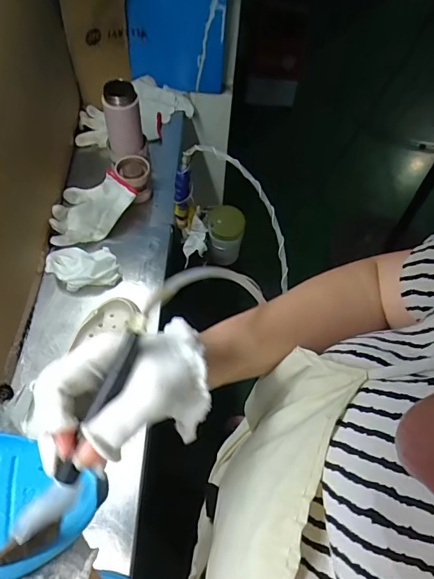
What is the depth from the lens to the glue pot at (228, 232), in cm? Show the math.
Opposite edges: (225, 205), (225, 266)
Real size across the line of sight ≈ 13.0 cm
Apparent size = 266 − 205 = 61 px
Focal length ≈ 440 px
Depth = focal length × real size / apparent size = 440 × 13.0 / 61 = 93.8 cm
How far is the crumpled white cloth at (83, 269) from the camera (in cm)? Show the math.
Opposite edges: (44, 271), (117, 261)
Real size across the line of sight ≈ 12.8 cm
Apparent size = √((117 − 44)² + (271 − 261)²) = 74 px
Depth = focal length × real size / apparent size = 440 × 12.8 / 74 = 76.1 cm
